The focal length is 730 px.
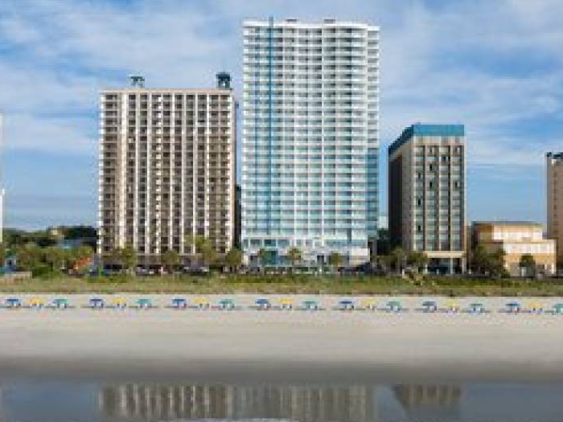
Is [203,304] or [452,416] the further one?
[203,304]

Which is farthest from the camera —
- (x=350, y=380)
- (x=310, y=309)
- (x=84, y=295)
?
(x=84, y=295)

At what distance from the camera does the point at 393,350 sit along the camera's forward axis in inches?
1175

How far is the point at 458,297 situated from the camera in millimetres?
56408

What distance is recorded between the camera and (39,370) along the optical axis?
2586 cm

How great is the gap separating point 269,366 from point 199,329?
883 cm

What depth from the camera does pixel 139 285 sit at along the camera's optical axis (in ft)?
203

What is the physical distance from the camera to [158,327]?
35.4 metres

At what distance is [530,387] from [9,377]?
1717 centimetres

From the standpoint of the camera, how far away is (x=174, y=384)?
77.8ft

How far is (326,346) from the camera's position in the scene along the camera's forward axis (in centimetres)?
3080

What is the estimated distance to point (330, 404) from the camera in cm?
2118

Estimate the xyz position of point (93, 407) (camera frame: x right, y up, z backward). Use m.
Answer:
(-5.26, -5.53, -20.71)

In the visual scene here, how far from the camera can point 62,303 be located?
1727 inches

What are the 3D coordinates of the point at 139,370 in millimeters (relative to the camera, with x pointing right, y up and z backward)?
(-4971, -5581, -25820)

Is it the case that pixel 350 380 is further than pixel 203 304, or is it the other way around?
pixel 203 304

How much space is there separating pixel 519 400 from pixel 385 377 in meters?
4.66

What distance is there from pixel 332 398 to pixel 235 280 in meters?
51.2

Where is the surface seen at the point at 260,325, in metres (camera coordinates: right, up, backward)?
(-1.02, -5.69, -36.57)

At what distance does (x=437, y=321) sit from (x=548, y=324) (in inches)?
223

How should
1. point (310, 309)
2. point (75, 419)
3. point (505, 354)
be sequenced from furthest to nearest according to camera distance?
1. point (310, 309)
2. point (505, 354)
3. point (75, 419)

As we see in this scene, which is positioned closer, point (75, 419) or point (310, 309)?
point (75, 419)

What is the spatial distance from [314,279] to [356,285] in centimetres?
755
